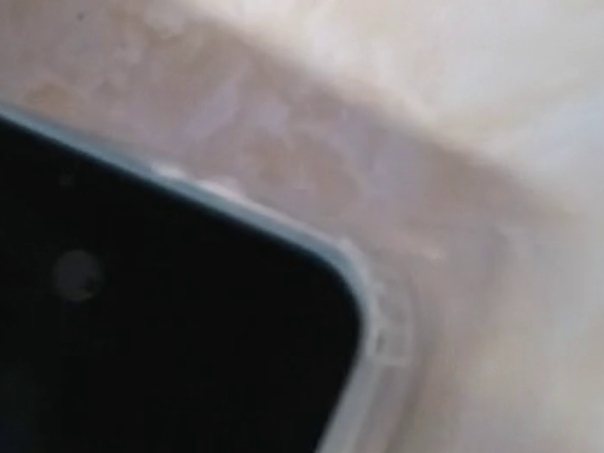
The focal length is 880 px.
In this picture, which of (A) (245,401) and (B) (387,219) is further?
(B) (387,219)

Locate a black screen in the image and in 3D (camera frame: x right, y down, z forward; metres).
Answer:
[56, 365], at (-0.034, 0.020, 0.121)

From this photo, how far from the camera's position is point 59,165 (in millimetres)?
126

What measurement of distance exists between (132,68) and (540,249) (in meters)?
0.089

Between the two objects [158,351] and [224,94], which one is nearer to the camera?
[158,351]

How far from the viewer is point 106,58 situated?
17.4 cm

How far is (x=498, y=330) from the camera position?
11.9 cm

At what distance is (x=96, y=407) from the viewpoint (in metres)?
0.117

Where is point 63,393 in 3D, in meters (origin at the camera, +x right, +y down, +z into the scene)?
(-0.033, 0.023, 0.120)

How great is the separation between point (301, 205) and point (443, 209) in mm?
25

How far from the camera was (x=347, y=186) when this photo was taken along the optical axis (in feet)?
0.445

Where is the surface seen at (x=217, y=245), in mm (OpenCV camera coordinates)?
(-11, 2, 114)

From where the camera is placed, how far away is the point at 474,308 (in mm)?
121

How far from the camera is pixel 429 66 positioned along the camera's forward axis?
0.130 metres

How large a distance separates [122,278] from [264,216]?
0.022 meters

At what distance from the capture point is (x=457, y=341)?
122mm

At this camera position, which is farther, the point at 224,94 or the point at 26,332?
the point at 224,94
